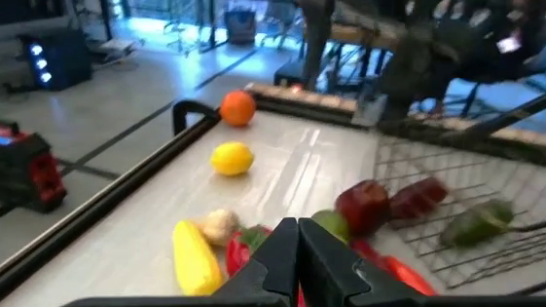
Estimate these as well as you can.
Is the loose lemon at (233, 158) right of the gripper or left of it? left
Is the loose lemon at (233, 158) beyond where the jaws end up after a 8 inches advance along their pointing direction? yep
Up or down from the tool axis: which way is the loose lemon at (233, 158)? down
